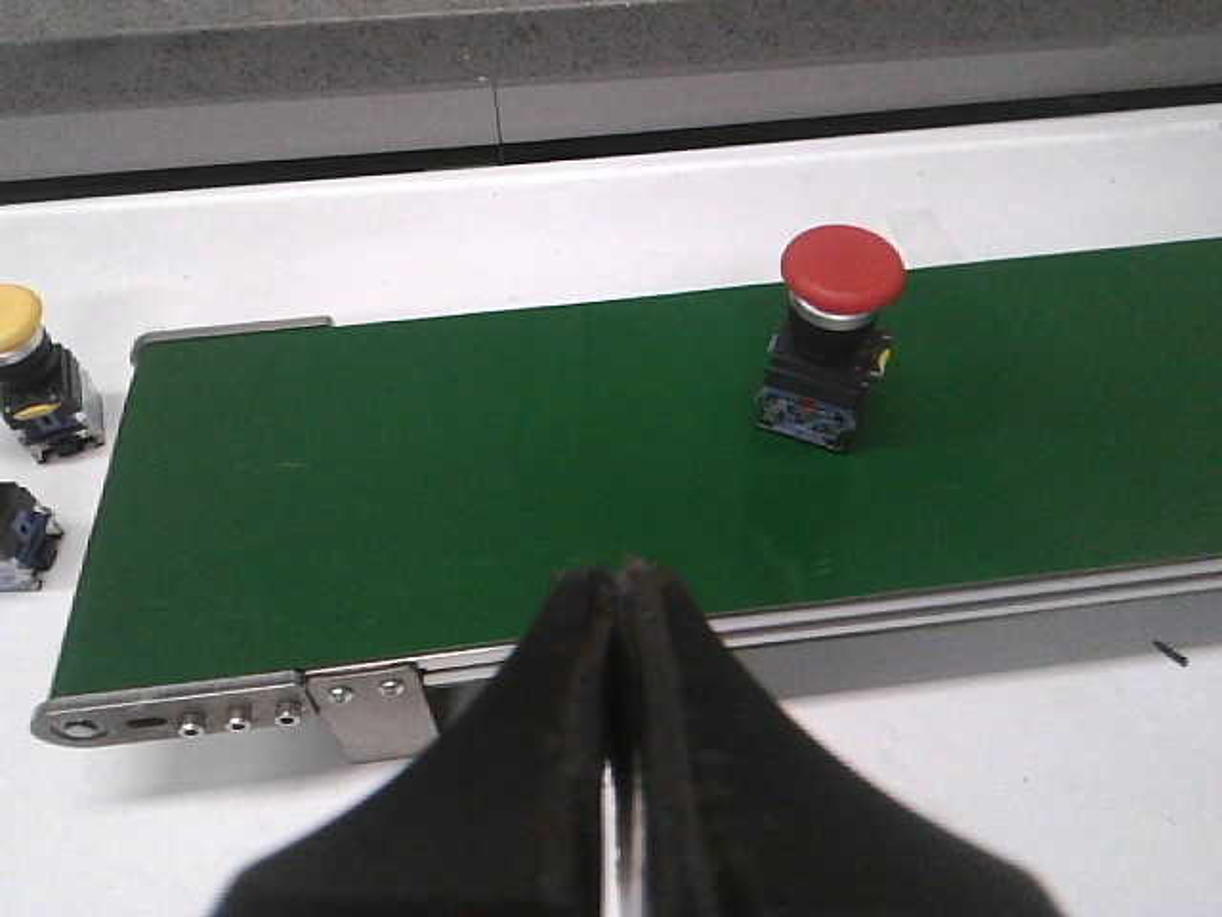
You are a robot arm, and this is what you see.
**If you were aiming the camera, would you swing it left or right to put the yellow button near (20,300) dead centre?
A: left
B: right**
A

**Sweeping your eyes across this photo in one direction, from which side, right or left, should you start so that the red button near (842,268) is seen before the yellow button near (20,300)?
A: right
B: left**
A

